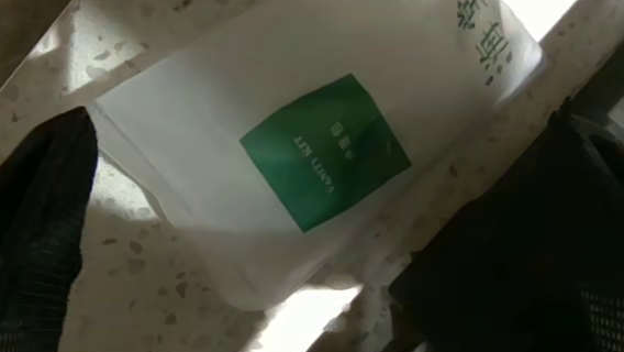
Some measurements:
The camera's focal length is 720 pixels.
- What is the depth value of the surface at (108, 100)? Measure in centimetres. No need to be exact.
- I'd estimate 14 centimetres.
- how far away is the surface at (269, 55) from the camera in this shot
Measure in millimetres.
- Close to 140 millimetres.
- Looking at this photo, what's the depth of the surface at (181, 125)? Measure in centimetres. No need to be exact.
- 14 centimetres from the camera.
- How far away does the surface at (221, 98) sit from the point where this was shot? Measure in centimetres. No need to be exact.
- About 14 centimetres.
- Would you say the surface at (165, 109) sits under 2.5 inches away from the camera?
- nope
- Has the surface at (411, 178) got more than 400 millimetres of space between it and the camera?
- nope
